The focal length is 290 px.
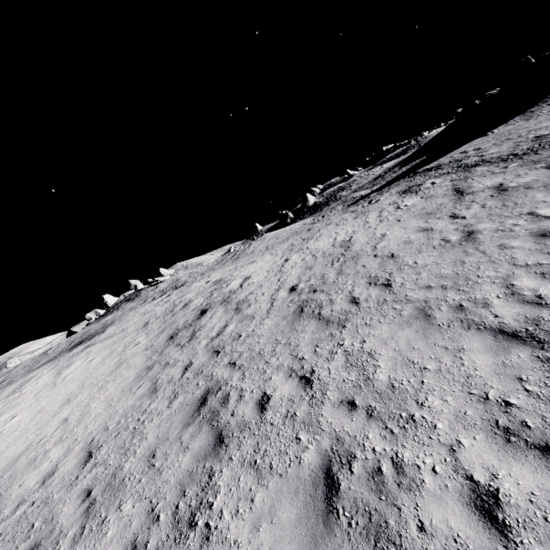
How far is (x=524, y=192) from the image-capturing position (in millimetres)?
10362

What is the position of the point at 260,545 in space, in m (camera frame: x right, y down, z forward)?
(-0.19, 3.61, 3.91)

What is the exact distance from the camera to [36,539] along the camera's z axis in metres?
5.68

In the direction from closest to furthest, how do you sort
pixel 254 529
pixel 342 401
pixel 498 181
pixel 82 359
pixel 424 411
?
pixel 254 529
pixel 424 411
pixel 342 401
pixel 498 181
pixel 82 359

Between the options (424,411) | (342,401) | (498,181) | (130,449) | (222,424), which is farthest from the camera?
(498,181)

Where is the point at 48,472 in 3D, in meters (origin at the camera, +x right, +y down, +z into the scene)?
(-5.72, 4.99, 7.49)

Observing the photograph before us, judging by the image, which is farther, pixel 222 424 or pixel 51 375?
pixel 51 375

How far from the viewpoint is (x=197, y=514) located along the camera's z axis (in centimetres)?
473

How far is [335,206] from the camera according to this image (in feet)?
110

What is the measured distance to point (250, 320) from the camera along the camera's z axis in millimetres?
11099

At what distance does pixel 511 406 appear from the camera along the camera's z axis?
4067 mm

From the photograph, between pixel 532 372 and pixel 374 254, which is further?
pixel 374 254

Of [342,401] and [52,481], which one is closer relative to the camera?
[342,401]

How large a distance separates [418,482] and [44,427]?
36.4 feet

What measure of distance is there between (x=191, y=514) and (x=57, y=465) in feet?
17.0

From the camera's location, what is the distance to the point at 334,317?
8.48 metres

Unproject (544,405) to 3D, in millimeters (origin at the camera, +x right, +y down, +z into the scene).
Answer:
(3621, 1752, 3889)

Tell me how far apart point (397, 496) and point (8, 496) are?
9.07 m

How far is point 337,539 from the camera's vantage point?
3590 millimetres

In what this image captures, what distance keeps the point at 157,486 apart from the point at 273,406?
261 cm

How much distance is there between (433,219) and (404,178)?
53.7 ft

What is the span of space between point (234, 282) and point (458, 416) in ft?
51.3

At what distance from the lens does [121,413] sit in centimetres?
864
